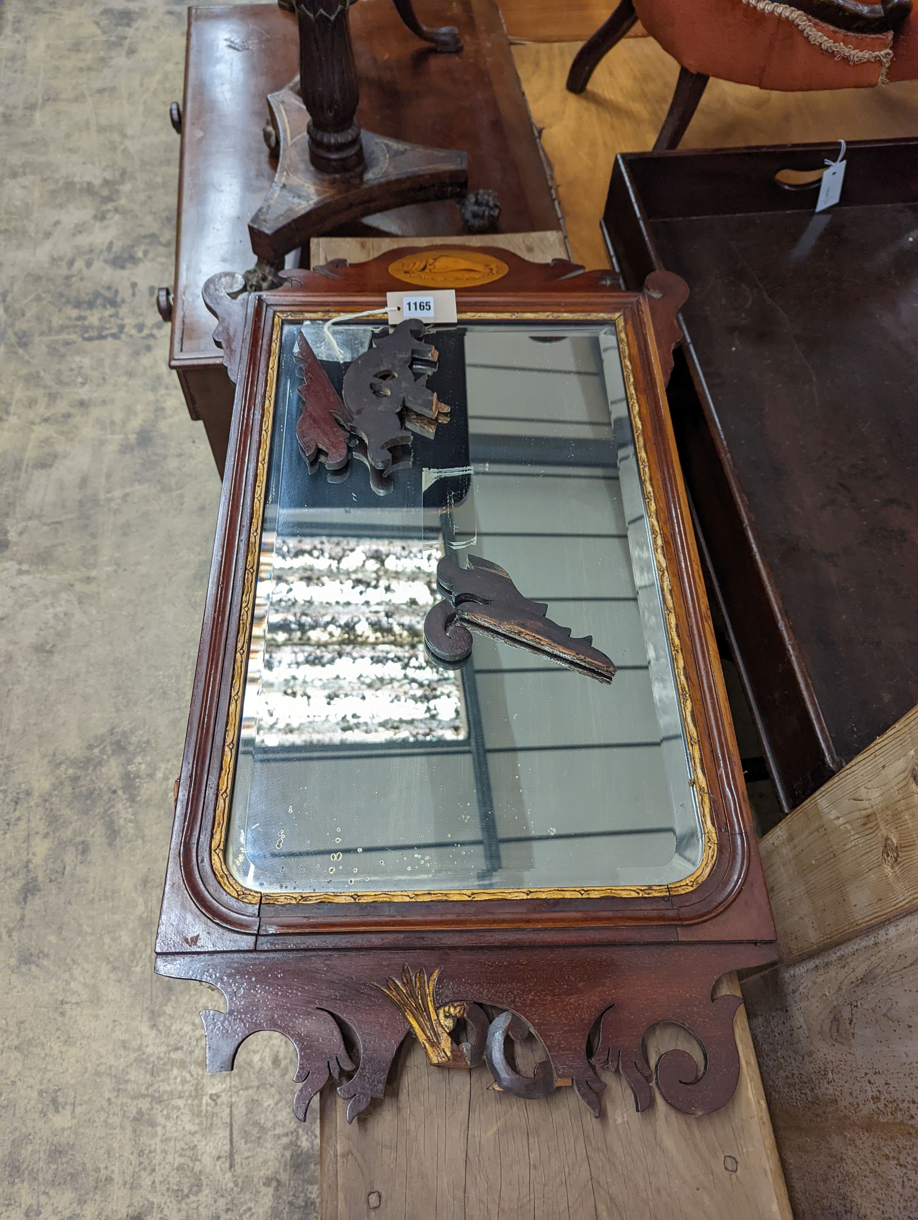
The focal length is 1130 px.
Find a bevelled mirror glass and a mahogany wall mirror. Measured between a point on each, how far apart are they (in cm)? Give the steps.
Bevelled mirror glass: pixel (501, 716), depth: about 106.6 cm
Mahogany wall mirror: pixel (462, 694), depth: about 107.8 cm
Offset across the image: about 4.2 cm
Depth offset = 107.8 - 106.6 = 1.2 cm
Straight-line distance = sqrt(offset across the image^2 + depth offset^2) = sqrt(4.2^2 + 1.2^2) = 4.4 cm
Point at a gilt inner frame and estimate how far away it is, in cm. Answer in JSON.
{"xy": [244, 654], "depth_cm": 106.2}
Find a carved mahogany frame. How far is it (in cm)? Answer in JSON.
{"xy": [468, 933], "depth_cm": 93.5}
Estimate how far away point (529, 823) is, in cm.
100.2
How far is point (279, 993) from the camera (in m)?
0.911
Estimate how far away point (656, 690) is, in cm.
107.5
